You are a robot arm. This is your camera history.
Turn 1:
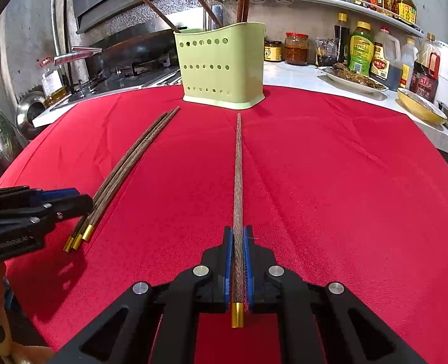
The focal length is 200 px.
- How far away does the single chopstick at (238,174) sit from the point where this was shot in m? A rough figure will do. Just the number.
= 0.17
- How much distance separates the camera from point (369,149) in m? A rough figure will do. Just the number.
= 0.19
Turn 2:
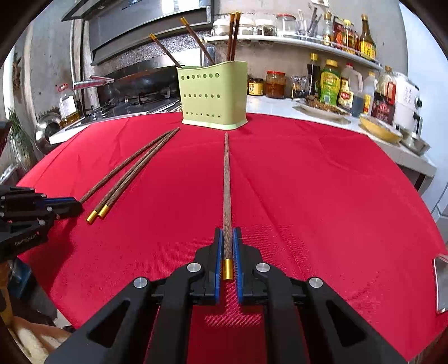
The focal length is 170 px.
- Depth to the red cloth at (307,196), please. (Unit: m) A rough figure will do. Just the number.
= 0.17
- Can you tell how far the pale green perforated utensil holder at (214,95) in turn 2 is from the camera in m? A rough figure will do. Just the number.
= 0.29
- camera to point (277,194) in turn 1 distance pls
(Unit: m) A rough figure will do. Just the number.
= 0.16
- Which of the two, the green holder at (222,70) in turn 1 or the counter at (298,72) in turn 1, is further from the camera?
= counter
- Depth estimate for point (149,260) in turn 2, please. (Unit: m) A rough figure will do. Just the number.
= 0.12
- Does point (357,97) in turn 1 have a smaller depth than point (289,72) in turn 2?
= Yep
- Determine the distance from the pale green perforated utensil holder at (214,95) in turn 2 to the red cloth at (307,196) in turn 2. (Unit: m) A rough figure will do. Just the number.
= 0.24
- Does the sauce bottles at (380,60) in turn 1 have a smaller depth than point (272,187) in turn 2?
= Nope
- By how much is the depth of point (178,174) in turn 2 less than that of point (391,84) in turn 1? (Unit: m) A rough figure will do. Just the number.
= 0.24
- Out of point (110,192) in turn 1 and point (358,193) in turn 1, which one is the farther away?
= point (110,192) in turn 1
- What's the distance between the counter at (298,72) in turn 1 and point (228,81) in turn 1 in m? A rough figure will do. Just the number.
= 0.38
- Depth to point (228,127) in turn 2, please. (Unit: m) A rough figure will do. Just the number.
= 0.32
